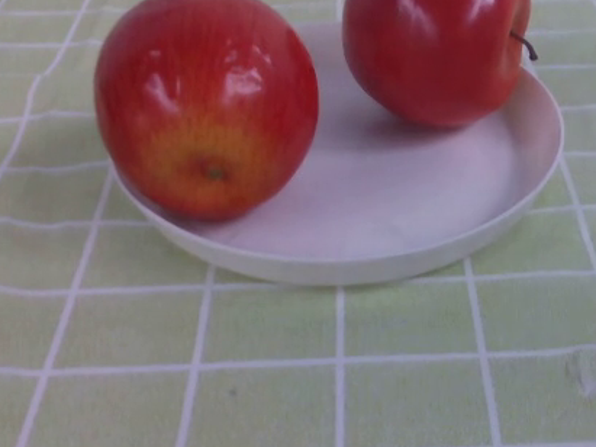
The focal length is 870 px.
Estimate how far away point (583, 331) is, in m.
0.31
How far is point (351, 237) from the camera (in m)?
0.34
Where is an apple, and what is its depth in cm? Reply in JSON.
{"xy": [206, 83], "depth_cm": 29.7}
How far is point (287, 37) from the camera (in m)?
0.32
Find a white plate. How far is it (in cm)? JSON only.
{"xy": [389, 202], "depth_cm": 36.0}
